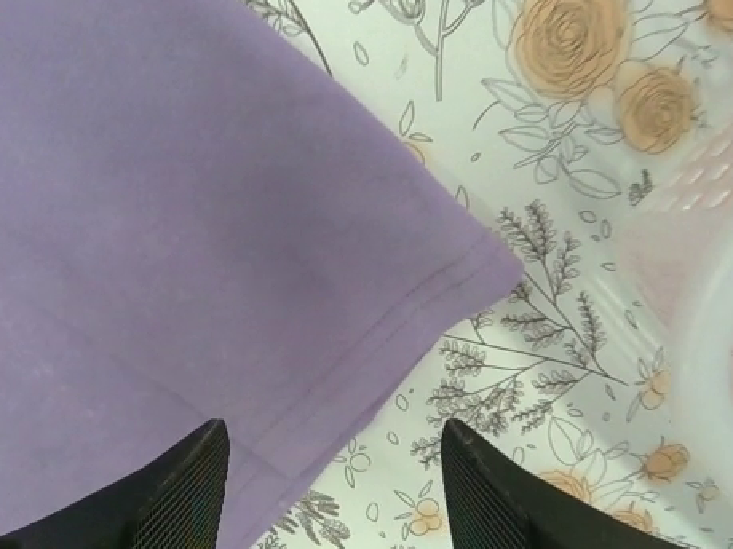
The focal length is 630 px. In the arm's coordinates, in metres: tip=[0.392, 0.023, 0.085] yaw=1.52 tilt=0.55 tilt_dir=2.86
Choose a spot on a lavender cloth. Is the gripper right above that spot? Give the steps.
Lavender cloth: at (120, 225)
Spot straight below the gripper: (305, 333)
Offset right in the picture ~ -0.059 m
Offset up in the picture ~ 0.039 m
Picture right, in the arm's axes = (cos(yaw), sin(yaw)) = (cos(1.52), sin(1.52)) = (0.051, 0.999)
Picture up, in the arm's axes = (-sin(yaw), cos(yaw)) = (-0.999, 0.051)
Move = offset right * picture right + offset up * picture up = -0.059 * (0.051, 0.999) + 0.039 * (-0.999, 0.051) = (-0.042, -0.057) m
Goal = tip + move = (0.392, 0.023) + (-0.042, -0.057) = (0.350, -0.034) m
Distance to move = sqrt((-0.042)**2 + (-0.057)**2) = 0.071 m
Lined up (within 0.02 m)? 0.071 >= 0.02, so no
